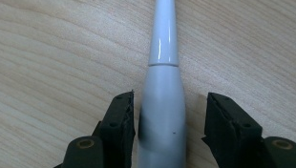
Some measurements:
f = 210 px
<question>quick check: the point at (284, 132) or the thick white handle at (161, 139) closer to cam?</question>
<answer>That would be the thick white handle at (161, 139).</answer>
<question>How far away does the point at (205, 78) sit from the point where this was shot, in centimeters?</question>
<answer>Maybe 11.6 centimeters.</answer>
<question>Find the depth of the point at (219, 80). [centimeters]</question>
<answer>I'd estimate 11.5 centimeters.</answer>
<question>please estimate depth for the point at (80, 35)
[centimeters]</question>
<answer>12.7 centimeters or so.</answer>
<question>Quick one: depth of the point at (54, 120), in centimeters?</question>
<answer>The point at (54, 120) sits about 12.4 centimeters away.</answer>
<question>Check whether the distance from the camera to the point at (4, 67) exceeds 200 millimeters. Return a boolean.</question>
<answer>False</answer>
